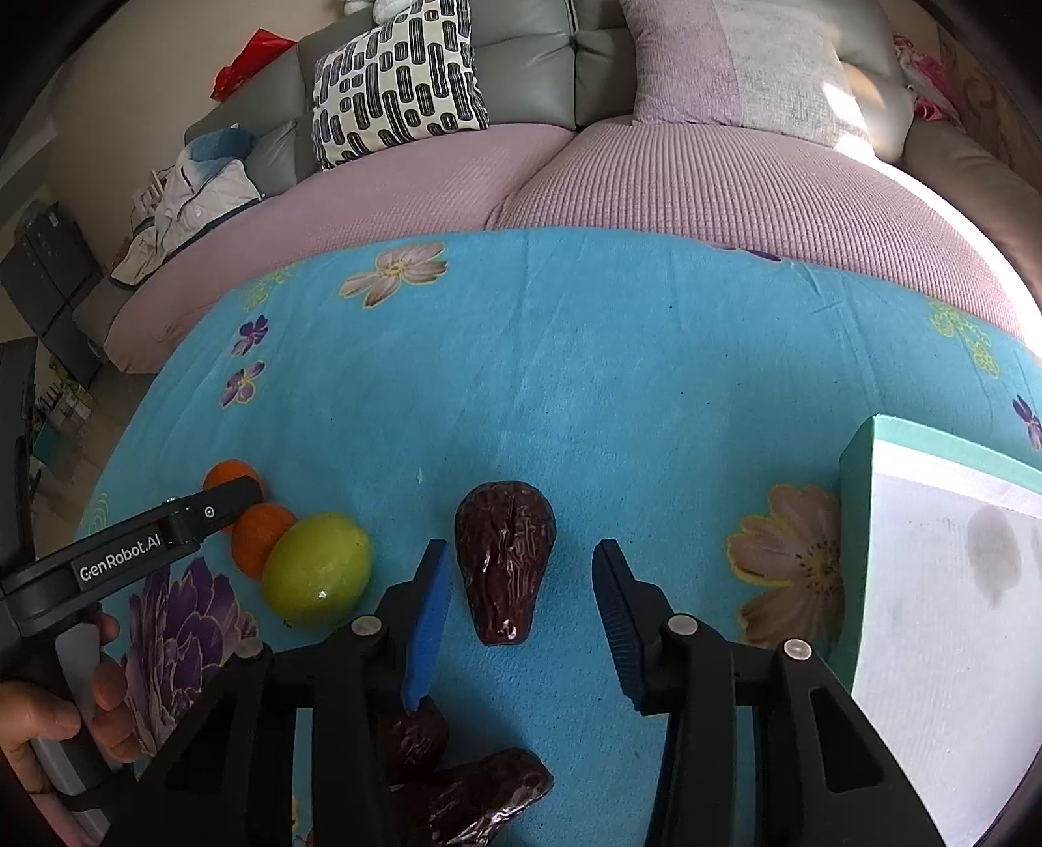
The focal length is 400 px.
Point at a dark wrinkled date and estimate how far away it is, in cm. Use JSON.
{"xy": [505, 561], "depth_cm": 12.0}
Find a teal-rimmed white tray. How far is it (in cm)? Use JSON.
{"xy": [860, 496], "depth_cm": 9.5}
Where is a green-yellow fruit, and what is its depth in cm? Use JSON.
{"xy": [318, 571], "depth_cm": 12.6}
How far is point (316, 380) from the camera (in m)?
0.220
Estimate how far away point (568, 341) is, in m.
0.193
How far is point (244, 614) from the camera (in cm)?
14.4
